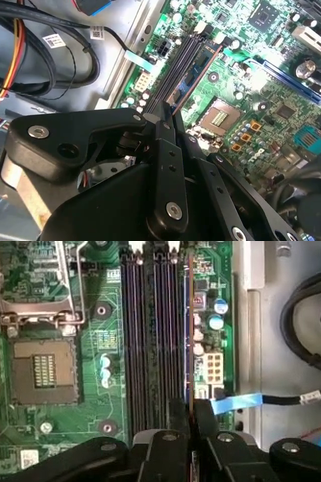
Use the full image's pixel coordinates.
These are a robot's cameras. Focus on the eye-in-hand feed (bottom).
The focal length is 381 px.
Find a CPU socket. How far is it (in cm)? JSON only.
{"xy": [43, 371], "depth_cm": 23.6}
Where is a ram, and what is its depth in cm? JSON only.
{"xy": [186, 350], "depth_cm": 22.7}
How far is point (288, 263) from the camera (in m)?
0.246
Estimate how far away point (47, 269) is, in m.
0.232
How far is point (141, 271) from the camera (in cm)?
22.6
